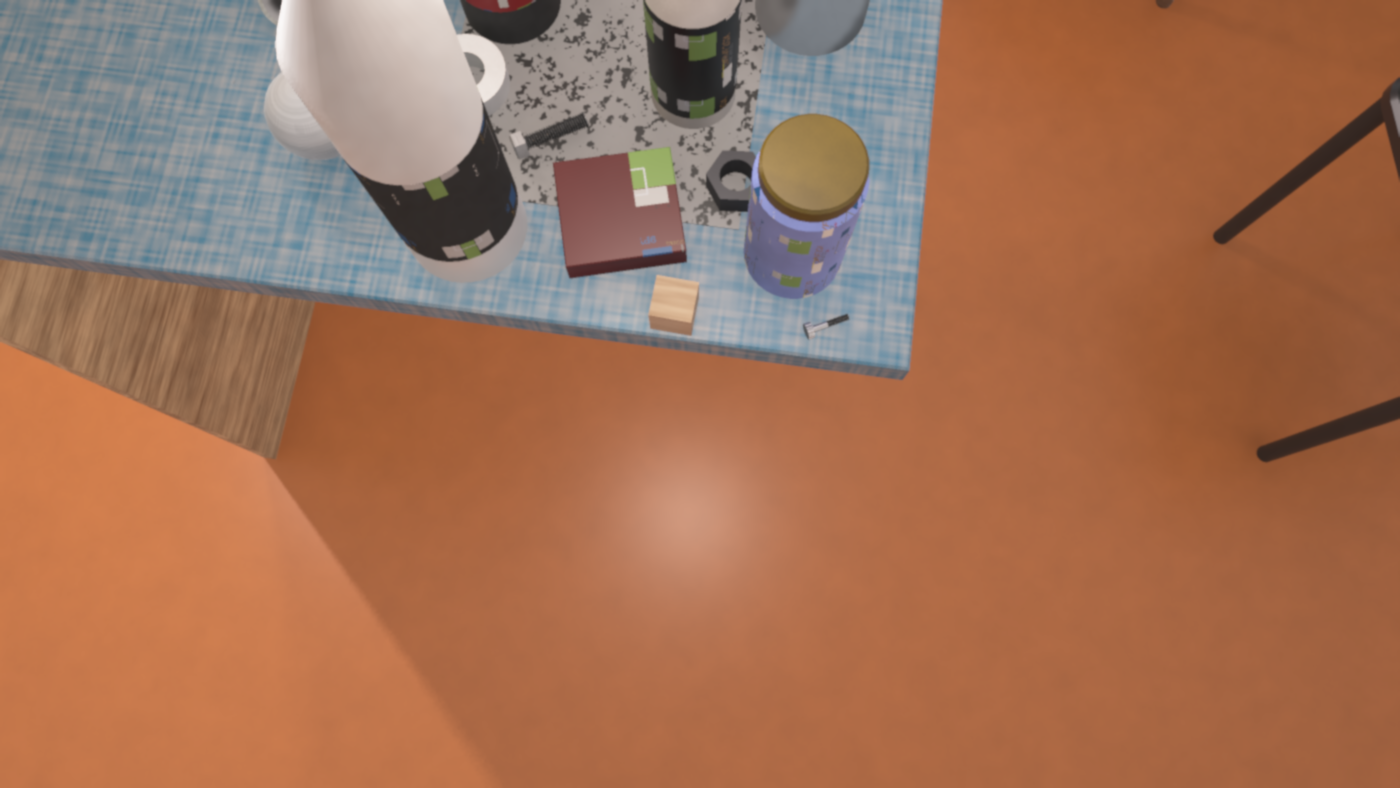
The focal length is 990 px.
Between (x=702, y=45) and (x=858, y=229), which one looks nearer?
(x=702, y=45)

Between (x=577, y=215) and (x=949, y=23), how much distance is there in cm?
134.4

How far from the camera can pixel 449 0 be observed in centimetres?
77.2

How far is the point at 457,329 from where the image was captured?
65.09 inches

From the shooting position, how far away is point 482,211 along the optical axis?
2.060ft

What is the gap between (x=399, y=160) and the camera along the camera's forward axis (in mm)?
535

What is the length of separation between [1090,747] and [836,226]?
1.211m

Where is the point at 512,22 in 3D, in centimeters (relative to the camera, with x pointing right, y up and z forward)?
(-14.0, 27.7, 73.5)

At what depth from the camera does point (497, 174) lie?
62.2 centimetres

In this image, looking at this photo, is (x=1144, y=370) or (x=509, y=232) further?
(x=1144, y=370)

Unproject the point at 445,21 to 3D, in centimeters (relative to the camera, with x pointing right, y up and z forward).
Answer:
(-12.8, 18.7, 49.7)

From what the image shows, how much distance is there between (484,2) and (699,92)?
0.563 feet

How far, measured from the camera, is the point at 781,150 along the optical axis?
1.910ft

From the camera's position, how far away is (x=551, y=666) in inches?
59.76

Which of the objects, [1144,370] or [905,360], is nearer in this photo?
[905,360]

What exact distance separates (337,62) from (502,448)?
117.2 centimetres

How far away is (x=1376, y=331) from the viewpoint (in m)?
1.656
